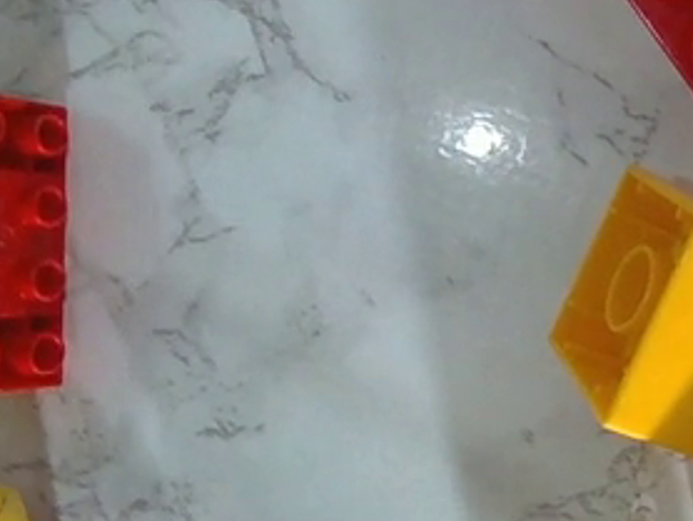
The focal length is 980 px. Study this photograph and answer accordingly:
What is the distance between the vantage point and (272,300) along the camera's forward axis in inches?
7.90

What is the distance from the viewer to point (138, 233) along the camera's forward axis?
0.223 m

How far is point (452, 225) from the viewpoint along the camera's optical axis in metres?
0.177

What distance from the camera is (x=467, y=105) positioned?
0.175 m

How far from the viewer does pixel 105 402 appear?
0.227 m

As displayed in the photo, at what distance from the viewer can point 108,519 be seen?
225 mm

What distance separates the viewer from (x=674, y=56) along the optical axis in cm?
13.2

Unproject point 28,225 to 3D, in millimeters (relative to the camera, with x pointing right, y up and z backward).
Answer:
(-68, 8, -228)

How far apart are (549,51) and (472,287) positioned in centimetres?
4.4

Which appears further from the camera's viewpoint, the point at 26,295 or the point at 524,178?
the point at 26,295

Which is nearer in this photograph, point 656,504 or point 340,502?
point 656,504

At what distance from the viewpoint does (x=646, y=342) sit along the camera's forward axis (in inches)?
4.86

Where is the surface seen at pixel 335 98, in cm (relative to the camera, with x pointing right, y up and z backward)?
(-0.2, 3.2, -19.3)

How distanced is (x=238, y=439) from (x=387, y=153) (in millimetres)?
65

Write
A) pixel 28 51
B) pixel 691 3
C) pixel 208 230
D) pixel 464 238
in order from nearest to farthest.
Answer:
pixel 691 3 → pixel 464 238 → pixel 208 230 → pixel 28 51

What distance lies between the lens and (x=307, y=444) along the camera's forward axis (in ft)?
0.639

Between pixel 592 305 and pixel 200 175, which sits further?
pixel 200 175

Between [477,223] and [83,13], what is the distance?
116mm

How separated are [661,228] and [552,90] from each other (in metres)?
0.041

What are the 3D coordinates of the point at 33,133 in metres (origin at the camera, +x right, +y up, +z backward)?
(-0.067, 0.028, -0.227)

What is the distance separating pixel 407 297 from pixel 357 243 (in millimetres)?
15

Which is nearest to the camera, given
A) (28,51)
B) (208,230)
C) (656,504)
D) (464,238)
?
(656,504)

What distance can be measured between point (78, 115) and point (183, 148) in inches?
1.35
